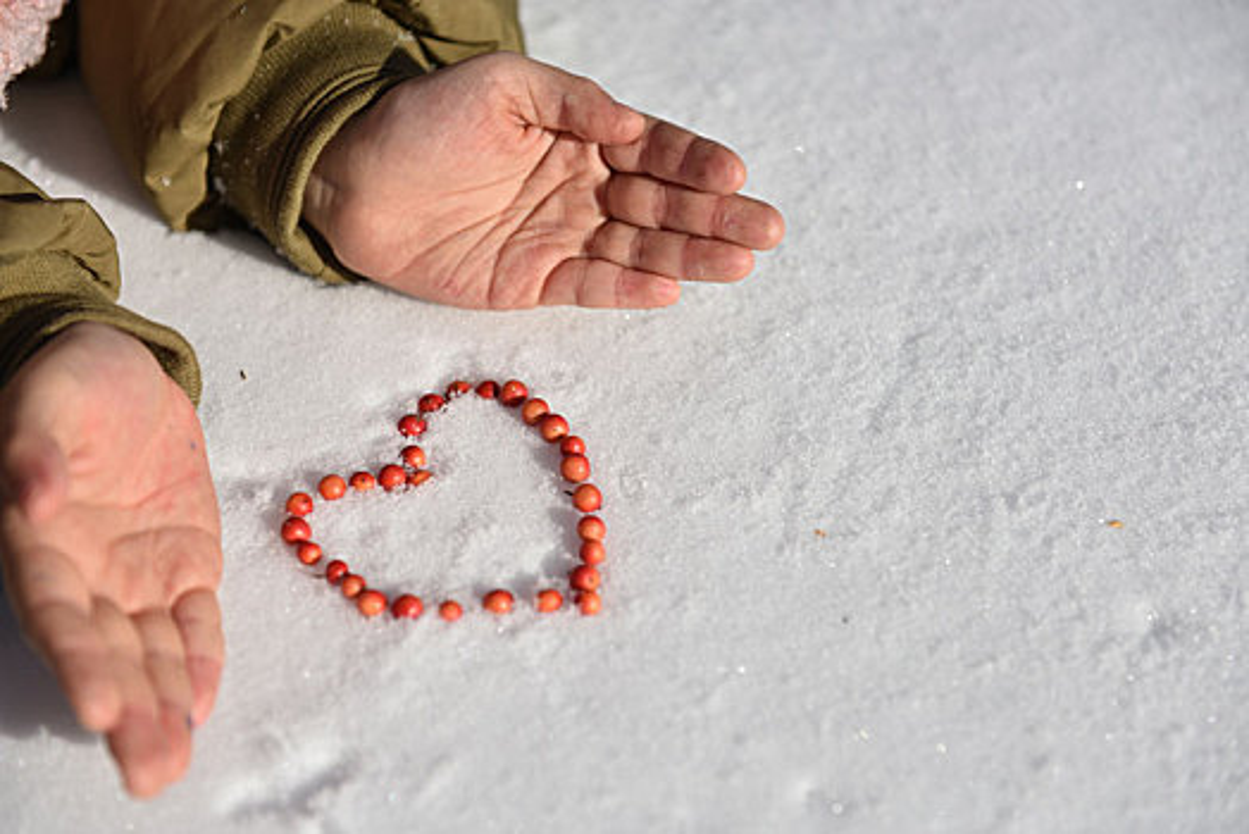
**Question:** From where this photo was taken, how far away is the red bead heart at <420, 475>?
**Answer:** 71.9 centimetres.

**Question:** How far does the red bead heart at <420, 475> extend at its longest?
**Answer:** 11.4 centimetres.

